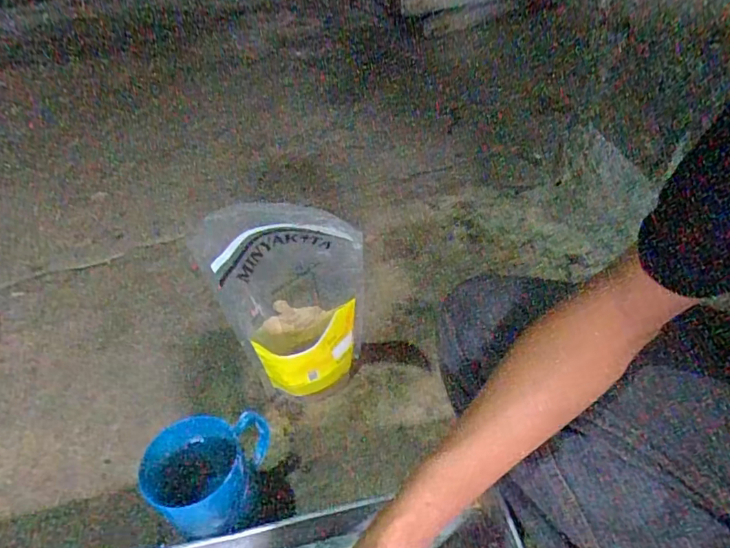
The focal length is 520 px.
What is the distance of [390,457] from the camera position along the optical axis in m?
0.526

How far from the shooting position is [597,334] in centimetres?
38.1

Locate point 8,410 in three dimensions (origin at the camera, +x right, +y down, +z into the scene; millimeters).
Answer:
(-395, 151, 583)

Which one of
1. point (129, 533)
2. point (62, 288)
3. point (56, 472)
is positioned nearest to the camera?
point (129, 533)

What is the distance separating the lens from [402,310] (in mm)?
677

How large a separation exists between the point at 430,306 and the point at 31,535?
0.484 meters

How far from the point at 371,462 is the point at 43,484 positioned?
0.325 m

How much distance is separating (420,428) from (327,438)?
97 mm

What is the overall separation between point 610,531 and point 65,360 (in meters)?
0.599

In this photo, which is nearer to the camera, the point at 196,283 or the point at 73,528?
the point at 73,528

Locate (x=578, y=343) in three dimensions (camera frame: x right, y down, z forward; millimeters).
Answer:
(157, 51, 382)

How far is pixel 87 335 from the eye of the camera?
652 mm

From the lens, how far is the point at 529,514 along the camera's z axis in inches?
16.49

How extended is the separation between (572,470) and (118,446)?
17.45 inches

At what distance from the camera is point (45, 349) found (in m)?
0.640

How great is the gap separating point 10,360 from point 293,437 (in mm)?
368

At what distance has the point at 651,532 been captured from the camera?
38.1 cm

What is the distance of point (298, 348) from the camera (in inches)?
23.05

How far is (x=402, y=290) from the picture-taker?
69.3 centimetres

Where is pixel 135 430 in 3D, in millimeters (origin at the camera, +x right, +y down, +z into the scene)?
(-246, 168, 563)

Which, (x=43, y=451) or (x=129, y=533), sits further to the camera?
(x=43, y=451)

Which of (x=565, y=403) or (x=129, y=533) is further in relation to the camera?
(x=129, y=533)

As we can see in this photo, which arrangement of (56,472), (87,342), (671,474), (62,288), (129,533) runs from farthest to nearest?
1. (62,288)
2. (87,342)
3. (56,472)
4. (129,533)
5. (671,474)
